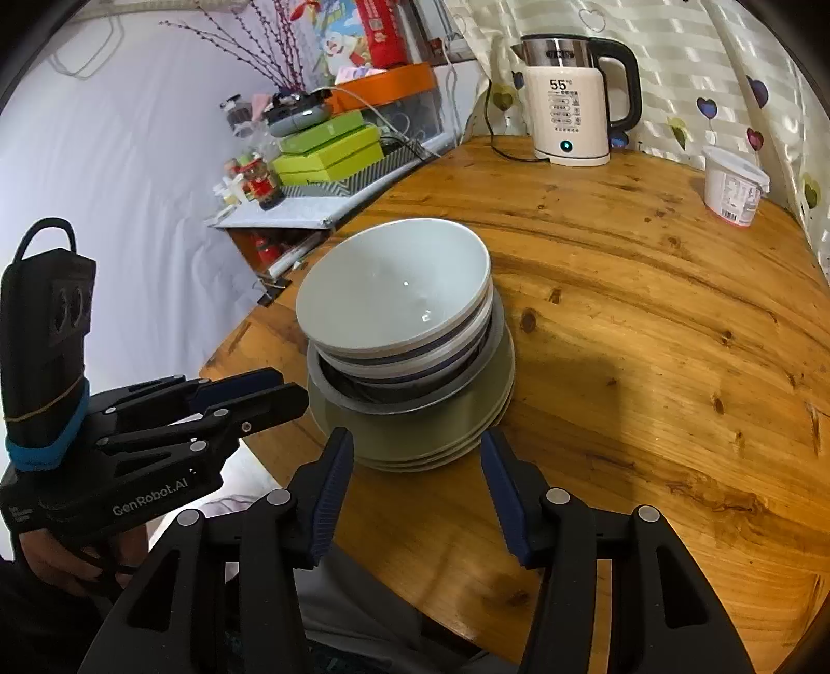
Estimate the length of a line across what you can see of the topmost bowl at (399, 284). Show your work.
Physical span ≈ 10.9 cm
Edge pixels: (299, 322), (488, 253)
Apparent span = sqrt((488 - 299)^2 + (322 - 253)^2) = 201 px
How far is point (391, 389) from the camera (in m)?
0.162
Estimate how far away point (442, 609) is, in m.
0.139
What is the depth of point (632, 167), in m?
0.384
